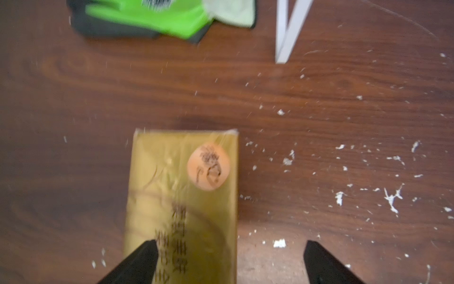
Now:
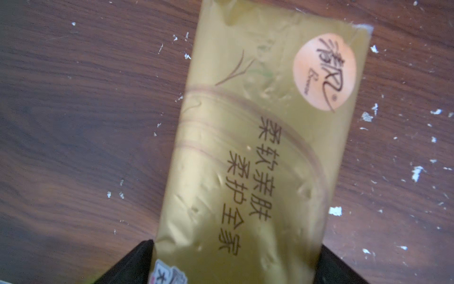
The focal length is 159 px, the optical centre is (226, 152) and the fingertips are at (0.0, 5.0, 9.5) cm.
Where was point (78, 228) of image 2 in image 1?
out of view
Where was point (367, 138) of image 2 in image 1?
[292, 178]
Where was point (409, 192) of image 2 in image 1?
[337, 215]
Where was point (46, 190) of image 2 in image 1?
[43, 270]
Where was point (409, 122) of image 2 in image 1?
[321, 159]
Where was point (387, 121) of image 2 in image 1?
[304, 161]
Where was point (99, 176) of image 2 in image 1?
[85, 250]
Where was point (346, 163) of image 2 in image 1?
[279, 202]
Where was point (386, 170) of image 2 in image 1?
[313, 200]
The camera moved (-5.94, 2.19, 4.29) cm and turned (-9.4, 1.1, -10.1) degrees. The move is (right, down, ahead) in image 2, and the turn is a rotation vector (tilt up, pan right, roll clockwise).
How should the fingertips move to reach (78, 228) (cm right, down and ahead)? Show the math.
Match in image 1: out of view, so can't triangulate
Depth ≈ 14.0 cm
Right of the camera ≈ -13.1 cm
Down from the camera ≈ 6.2 cm
Offset = (right, down, depth) − fingertips = (-13.1, 6.2, 14.0) − (0.0, 5.0, 9.5) = (-13.1, 1.2, 4.5) cm
Between the fingers? no
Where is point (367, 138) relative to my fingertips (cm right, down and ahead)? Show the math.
Match in image 1: (292, 178)
Lens distortion: small
Without the rotation = (292, 178) rotated by (9.4, -1.1, 10.1) degrees = (284, 162)
Parallax in x = 284 − 367 = -83 px
Pixels from centre = 284 − 226 = 58 px
Depth = (focal length × move right − pixels from centre × move ahead) / parallax = (159 × (-5.94) − 58 × 4.29) / (-83) = (-944.46 − 248.82) / (-83) = -1193.28 / (-83) = 14.4 cm
Right of the camera = (x − centre x) × depth / focal length = (367 − 226) × 14.4 / 159 = 12.8 cm
Down from the camera = (y − centre y) × depth / focal length = (138 − 152) × 14.4 / 159 = -1.3 cm
Offset = (right, down, depth) − fingertips = (12.8, -1.3, 14.4) − (0.0, 5.0, 9.5) = (12.8, -6.3, 4.9) cm
Between the fingers? no
